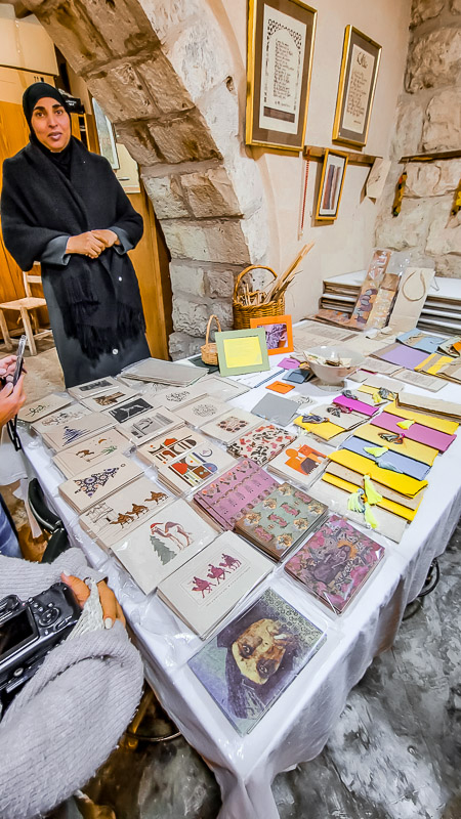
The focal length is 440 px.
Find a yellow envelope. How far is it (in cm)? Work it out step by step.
Location: (378, 472)
Edge pixels: (331, 454), (423, 488)
Apparent size = √((423 - 331)² + (488 - 454)²) = 98 px
Physical size ≈ 21.5 cm
Distance from the camera = focal length × physical size / apparent size = 440 × 21.5 / 98 = 96.5 cm
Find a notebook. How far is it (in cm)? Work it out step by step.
Location: (256, 658)
Edge pixels: (217, 704), (297, 610)
Apparent size = √((297 - 217)² + (704 - 610)²) = 123 px
Physical size ≈ 18.3 cm
Distance from the camera = focal length × physical size / apparent size = 440 × 18.3 / 123 = 65.5 cm
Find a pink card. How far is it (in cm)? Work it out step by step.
Location: (415, 432)
Edge pixels: (374, 418), (450, 443)
Apparent size = √((450 - 374)² + (443 - 418)²) = 80 px
Physical size ≈ 20.2 cm
Distance from the camera = focal length × physical size / apparent size = 440 × 20.2 / 80 = 111.1 cm
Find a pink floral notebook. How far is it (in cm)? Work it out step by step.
Location: (335, 562)
Edge pixels: (308, 591), (362, 533)
Apparent size = √((362 - 308)² + (591 - 533)²) = 79 px
Physical size ≈ 13.8 cm
Distance from the camera = focal length × physical size / apparent size = 440 × 13.8 / 79 = 76.9 cm
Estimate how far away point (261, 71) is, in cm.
145.7
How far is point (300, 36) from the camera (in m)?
1.53
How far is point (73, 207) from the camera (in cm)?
138.5
